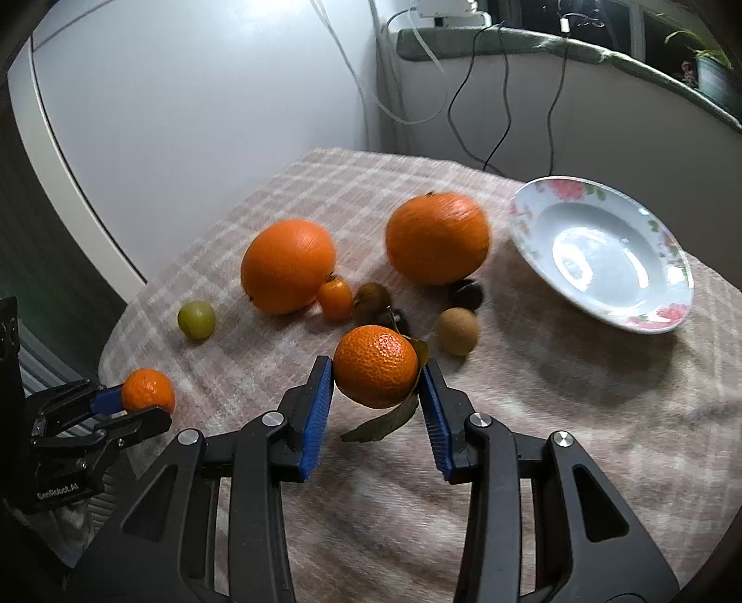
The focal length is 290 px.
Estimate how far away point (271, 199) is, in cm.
34.6
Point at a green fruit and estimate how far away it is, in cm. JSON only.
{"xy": [197, 318], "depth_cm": 19.8}
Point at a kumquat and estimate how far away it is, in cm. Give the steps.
Location: (335, 297)
Edge pixels: (327, 277), (345, 320)
Apparent size = sqrt((345 - 327)**2 + (320 - 277)**2) = 47 px
Physical size ~ 3.2 cm
Depth = focal length * physical size / apparent size = 290 * 3.2 / 47 = 19.7 cm
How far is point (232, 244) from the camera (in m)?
0.292
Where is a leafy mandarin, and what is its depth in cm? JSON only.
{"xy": [374, 367], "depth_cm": 10.6}
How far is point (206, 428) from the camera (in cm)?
15.5
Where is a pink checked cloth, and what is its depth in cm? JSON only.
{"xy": [533, 417], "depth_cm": 13.2}
